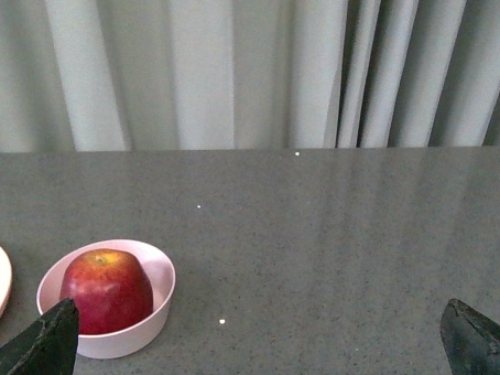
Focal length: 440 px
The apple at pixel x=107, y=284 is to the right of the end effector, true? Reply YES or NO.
NO
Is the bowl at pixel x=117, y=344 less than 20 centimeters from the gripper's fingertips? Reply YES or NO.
NO
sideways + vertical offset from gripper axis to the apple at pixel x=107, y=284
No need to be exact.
Move 0.10 meters left and 0.15 meters down.
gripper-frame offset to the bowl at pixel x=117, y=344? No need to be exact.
It's 0.09 meters left, 0.20 meters down and 0.18 meters forward.
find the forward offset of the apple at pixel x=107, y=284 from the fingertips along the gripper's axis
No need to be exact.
Close to 0.20 meters.
